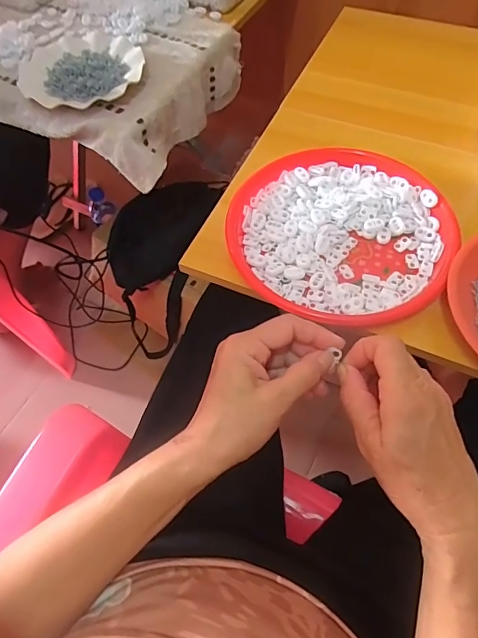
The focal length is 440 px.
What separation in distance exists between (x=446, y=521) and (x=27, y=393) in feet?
3.029

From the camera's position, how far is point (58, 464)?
0.396 metres

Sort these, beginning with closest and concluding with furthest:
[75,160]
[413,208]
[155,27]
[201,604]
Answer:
[201,604] < [413,208] < [155,27] < [75,160]

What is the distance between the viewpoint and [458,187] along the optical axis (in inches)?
22.95

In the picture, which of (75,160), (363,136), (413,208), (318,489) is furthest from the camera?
(75,160)

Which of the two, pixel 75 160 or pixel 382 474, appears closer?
pixel 382 474

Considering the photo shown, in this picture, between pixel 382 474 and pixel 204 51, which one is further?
pixel 204 51

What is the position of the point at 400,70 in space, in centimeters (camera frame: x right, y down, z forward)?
(23.5, -36.0, 64.1)

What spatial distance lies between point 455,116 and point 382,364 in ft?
1.588

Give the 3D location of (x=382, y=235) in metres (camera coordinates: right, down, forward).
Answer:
(0.156, -0.091, 0.481)

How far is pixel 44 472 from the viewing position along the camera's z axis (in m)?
0.396

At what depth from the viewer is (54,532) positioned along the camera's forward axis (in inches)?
11.95

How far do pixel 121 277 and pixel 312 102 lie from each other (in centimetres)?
43.0

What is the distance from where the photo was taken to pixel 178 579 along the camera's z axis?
0.332m

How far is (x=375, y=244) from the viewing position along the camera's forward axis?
48.2cm

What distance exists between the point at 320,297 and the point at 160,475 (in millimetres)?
241

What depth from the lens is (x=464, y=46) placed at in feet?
2.108

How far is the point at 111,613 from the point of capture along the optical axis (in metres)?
0.322

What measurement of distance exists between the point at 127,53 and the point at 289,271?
17.50 inches

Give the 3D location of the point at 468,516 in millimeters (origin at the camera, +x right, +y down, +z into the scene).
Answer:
(138, 118, 265)

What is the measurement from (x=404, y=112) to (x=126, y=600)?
2.178ft

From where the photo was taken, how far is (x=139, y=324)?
98.5 cm
